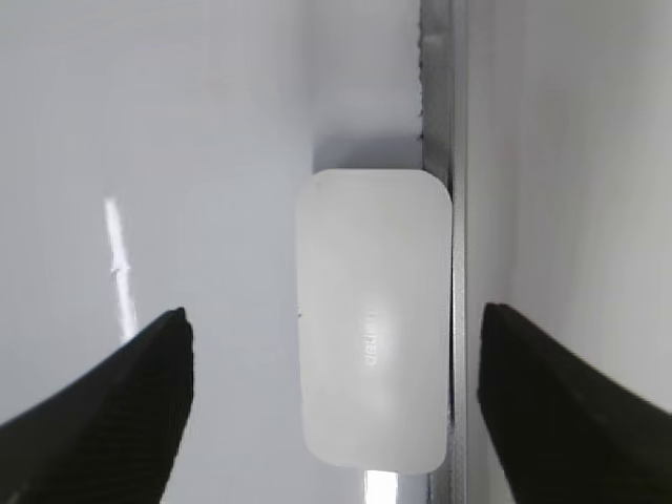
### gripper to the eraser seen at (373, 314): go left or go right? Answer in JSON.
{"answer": "right"}

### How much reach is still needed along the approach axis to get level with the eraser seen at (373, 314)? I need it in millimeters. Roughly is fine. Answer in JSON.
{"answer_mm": 81}

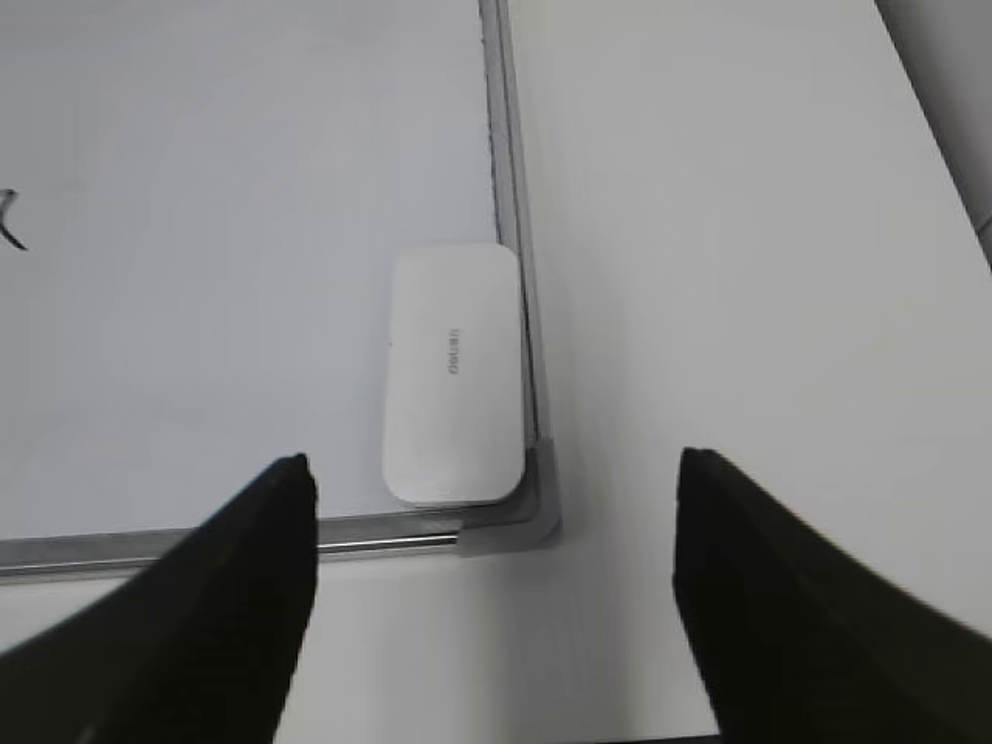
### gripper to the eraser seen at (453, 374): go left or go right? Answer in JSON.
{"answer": "left"}

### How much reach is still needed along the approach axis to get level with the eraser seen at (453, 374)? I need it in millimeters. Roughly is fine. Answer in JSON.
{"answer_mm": 205}

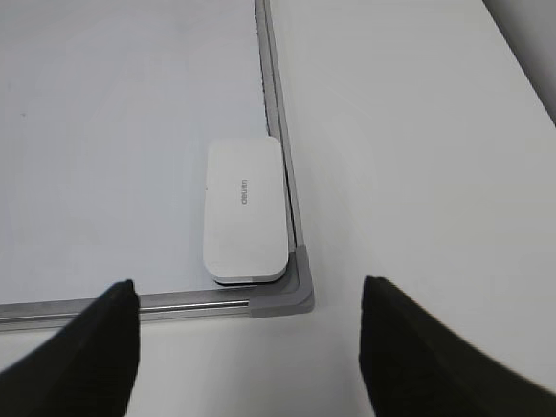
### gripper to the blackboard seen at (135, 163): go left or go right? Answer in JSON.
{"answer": "left"}

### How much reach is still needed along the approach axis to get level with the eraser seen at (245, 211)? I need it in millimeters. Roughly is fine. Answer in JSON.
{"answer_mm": 216}

